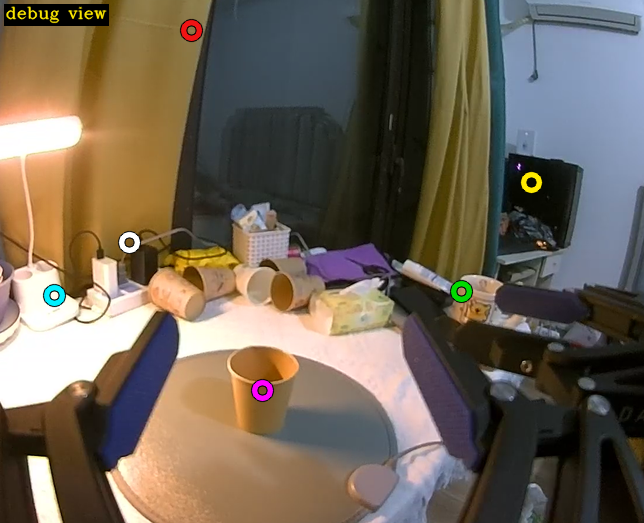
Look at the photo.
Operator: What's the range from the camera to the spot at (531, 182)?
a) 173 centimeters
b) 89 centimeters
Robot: a
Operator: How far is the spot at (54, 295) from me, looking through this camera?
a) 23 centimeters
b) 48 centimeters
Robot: b
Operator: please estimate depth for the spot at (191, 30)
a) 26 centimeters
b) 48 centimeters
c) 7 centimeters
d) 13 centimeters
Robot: b
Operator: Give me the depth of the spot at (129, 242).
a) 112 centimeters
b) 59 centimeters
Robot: b
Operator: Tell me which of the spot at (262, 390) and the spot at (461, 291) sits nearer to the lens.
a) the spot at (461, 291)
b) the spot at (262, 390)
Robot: b
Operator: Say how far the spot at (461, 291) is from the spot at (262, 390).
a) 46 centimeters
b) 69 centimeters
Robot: a
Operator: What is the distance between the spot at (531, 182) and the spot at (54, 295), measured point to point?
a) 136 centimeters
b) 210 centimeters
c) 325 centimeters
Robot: b
